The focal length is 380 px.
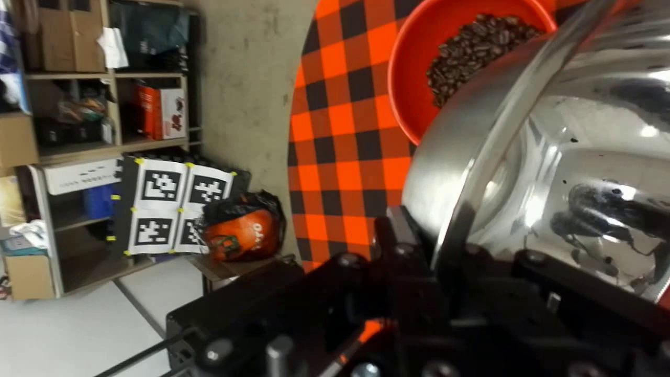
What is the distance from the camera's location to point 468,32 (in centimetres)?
39.3

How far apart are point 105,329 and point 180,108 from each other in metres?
1.289

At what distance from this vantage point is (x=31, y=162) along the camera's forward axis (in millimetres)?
1876

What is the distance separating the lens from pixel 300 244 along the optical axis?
26.93 inches

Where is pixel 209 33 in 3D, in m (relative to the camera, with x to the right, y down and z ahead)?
(-0.728, -0.905, 2.231)

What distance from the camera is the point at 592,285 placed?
0.110 m

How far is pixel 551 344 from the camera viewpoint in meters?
0.078

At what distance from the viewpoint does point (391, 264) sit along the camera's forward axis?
0.385 feet

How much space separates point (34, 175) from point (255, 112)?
1.106 metres

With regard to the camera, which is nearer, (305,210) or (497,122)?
(497,122)

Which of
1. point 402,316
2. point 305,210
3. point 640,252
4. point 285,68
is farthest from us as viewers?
point 285,68

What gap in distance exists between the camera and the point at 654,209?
0.206 metres

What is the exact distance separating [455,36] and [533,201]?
0.825 feet

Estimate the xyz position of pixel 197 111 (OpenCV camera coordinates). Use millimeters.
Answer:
(-891, -502, 2491)

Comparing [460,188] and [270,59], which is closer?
[460,188]

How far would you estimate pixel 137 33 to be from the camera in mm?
2150

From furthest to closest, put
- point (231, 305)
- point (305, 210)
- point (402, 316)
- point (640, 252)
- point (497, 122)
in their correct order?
1. point (231, 305)
2. point (305, 210)
3. point (640, 252)
4. point (497, 122)
5. point (402, 316)

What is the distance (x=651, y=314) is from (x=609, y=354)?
0.58 inches

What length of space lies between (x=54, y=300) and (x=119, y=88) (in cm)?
125.2

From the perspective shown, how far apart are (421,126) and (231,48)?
6.381ft

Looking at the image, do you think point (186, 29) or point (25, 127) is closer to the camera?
point (25, 127)

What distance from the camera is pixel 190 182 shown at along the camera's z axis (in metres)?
2.111

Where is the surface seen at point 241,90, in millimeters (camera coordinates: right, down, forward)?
(-511, -538, 2101)
